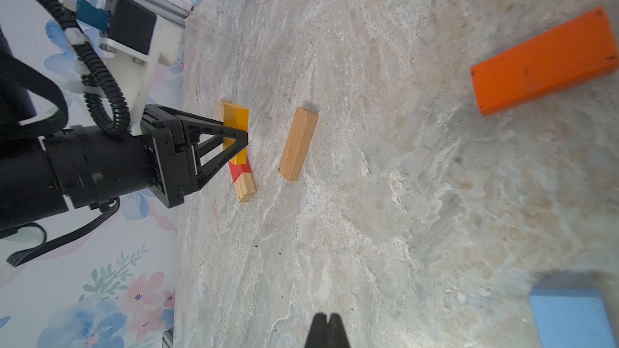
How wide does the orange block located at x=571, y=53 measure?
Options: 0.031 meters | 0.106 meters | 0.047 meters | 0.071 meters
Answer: 0.031 meters
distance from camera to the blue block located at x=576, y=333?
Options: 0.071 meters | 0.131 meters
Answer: 0.131 meters
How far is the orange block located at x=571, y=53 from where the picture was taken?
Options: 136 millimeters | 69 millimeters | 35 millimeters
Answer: 136 millimeters
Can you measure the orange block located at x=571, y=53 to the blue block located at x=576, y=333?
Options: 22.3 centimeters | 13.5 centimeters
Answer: 13.5 centimeters
